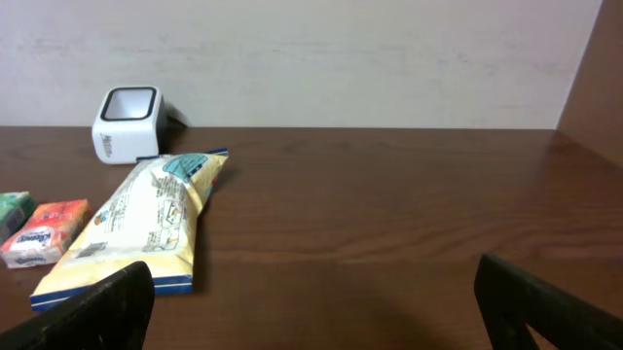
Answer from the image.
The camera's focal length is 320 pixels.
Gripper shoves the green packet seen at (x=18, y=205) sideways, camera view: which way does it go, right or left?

left

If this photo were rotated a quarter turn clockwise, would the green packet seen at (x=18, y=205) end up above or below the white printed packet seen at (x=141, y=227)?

above

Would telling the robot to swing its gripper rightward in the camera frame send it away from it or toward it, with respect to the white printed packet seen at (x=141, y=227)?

away from it

